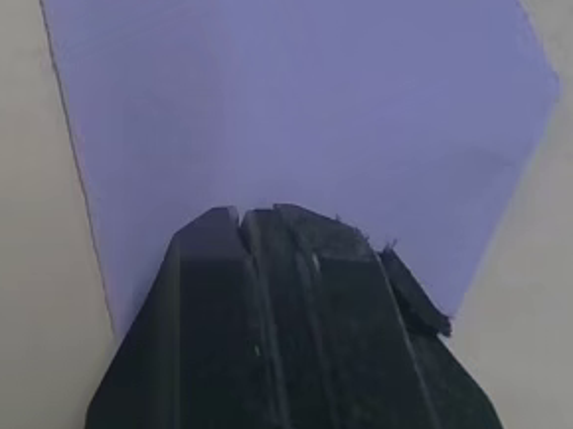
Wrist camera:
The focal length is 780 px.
1. Need depth of the spot at (321, 139) from the camera. Give it in centimetres.
10.3 centimetres
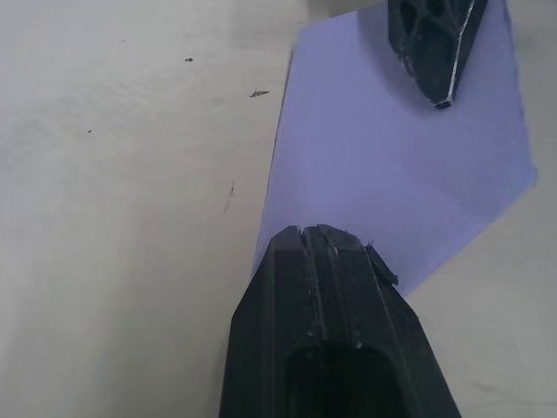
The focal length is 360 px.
2. Need depth of the spot at (297, 55) from the camera. Give it in centimetres.
12.8 centimetres
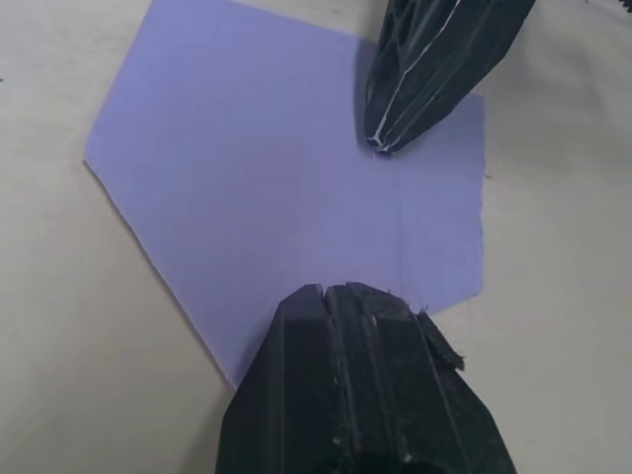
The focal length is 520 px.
3. Need depth of the spot at (0, 17) from the camera. Give it in centimetres.
11.2 centimetres
